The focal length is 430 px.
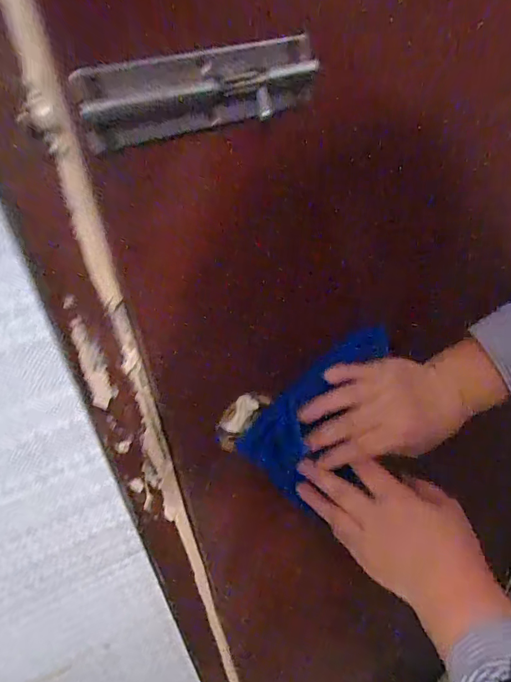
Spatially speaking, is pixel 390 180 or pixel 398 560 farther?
pixel 390 180

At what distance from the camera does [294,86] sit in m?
0.232

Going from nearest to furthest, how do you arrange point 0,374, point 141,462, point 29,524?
point 0,374
point 29,524
point 141,462

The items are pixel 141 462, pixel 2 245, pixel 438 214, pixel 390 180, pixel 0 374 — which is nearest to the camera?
pixel 2 245

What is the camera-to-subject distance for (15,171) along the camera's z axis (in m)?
0.214

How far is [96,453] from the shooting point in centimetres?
28.3

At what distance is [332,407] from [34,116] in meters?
0.267

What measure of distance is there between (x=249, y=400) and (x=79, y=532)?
15.2 centimetres

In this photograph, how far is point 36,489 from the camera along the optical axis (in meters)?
0.274

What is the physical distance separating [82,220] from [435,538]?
1.077ft

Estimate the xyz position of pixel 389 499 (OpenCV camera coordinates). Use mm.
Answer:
(105, 125, 340)

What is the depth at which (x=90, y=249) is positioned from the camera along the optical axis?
243mm

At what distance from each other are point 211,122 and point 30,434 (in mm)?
204

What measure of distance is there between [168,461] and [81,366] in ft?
0.367

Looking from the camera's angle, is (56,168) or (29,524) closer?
(56,168)

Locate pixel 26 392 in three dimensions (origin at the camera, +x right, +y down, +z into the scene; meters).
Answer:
(-0.129, 0.029, 0.243)

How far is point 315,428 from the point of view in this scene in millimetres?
345

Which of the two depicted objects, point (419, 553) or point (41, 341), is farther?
point (419, 553)

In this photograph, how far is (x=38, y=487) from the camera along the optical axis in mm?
274

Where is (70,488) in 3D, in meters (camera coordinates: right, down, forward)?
(-0.123, 0.098, 0.286)

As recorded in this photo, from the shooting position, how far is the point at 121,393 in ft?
0.968

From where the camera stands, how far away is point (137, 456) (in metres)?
0.322

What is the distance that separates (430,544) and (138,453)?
232 mm
